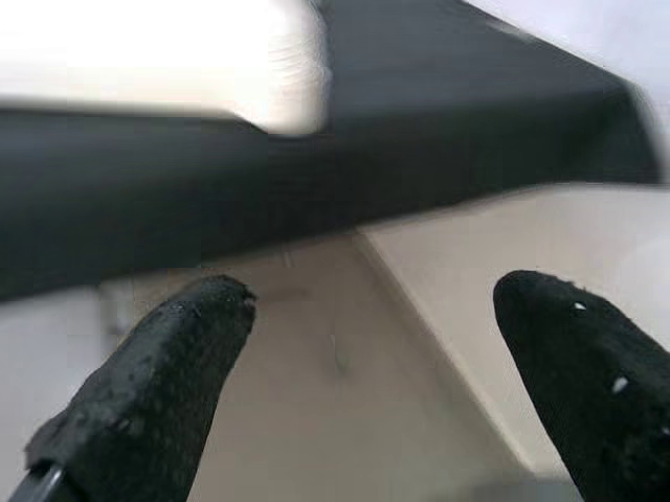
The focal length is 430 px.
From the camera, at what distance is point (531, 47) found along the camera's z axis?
442 millimetres

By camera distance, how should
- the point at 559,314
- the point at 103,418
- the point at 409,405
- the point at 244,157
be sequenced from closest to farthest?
the point at 103,418 → the point at 559,314 → the point at 244,157 → the point at 409,405

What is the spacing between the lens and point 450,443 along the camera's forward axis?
0.841m

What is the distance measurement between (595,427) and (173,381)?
6.5 centimetres

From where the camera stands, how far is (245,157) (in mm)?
239

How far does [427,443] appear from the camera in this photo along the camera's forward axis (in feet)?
2.748

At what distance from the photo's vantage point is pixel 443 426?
854 mm

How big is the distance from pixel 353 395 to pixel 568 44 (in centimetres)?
69.4

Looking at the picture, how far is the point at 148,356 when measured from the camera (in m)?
0.064

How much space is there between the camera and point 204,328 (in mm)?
76

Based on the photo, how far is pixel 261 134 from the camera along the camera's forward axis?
0.240m

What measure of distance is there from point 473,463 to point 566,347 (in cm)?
88.5

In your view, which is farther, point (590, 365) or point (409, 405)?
point (409, 405)

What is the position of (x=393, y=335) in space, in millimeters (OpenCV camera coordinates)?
(123, 183, 938)

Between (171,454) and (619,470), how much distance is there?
2.59 inches

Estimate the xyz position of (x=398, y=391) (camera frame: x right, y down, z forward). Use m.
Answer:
(0.126, 0.288, 0.876)

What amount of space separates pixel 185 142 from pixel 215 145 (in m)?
0.015

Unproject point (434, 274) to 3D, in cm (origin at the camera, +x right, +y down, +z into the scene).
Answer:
(20.0, 4.6, 87.2)

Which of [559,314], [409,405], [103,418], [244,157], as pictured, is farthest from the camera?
[409,405]

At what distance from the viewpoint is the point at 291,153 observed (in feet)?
0.817

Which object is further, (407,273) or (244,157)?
(407,273)

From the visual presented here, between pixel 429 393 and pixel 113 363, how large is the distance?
0.891 m
